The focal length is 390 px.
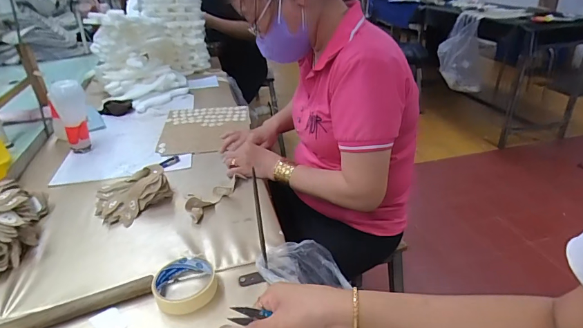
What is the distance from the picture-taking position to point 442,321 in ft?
1.19

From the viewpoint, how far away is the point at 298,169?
0.78 metres

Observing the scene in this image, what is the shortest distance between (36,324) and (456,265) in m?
1.54

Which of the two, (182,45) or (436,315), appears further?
(182,45)

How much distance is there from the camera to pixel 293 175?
30.04 inches

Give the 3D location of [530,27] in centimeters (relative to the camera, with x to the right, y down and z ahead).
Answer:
(124.9, -71.2, 201.6)

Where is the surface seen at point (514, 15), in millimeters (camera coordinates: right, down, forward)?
(1349, -897, 2340)

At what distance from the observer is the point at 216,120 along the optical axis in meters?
1.12

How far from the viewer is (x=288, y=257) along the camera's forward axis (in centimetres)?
58.2

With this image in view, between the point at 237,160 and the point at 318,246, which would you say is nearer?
the point at 318,246

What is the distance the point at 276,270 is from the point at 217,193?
9.74 inches

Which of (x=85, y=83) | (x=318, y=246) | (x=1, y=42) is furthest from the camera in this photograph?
(x=1, y=42)

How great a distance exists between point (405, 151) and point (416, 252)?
100.2 centimetres

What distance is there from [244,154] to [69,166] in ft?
1.40

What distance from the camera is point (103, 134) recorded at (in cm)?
107.1

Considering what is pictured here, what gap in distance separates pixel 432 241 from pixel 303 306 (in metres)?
1.49

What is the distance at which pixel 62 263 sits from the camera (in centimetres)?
62.9

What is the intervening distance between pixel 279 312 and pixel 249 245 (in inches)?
9.27

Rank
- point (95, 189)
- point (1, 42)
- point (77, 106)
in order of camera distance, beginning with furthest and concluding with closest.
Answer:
point (1, 42)
point (77, 106)
point (95, 189)

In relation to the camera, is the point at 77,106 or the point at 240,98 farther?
the point at 240,98

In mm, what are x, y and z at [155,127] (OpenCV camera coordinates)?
(-380, -101, 1078)

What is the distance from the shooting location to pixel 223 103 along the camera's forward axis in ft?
4.62

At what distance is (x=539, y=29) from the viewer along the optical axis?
2.00m
